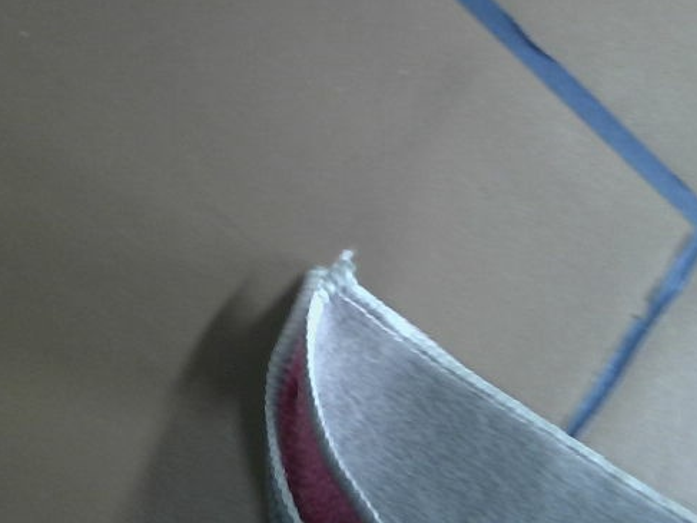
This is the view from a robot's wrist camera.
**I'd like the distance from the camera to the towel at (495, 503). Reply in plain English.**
Measured from the camera, the towel at (495, 503) is 22.0 cm away.

